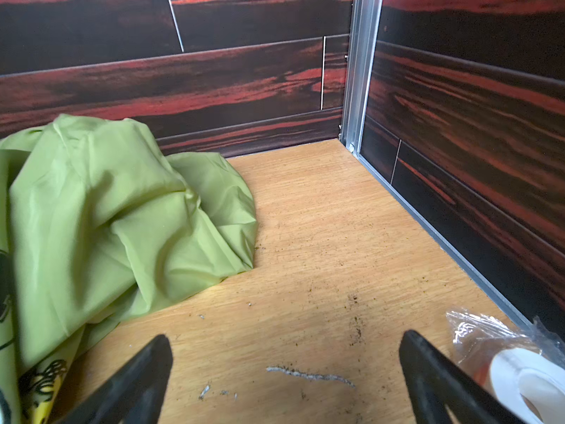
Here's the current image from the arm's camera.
Question: Looking at this photo, what's the depth of point (249, 41) in cm?
Answer: 36.3 cm

Question: the depth at point (426, 399) in cm?
Answer: 6.6 cm

Question: checking depth order, point (357, 374) or point (451, 295) nearer the camera?
Answer: point (357, 374)

Question: Please report the distance between the lens and point (323, 374). (in cm)
Answer: 17.4 cm

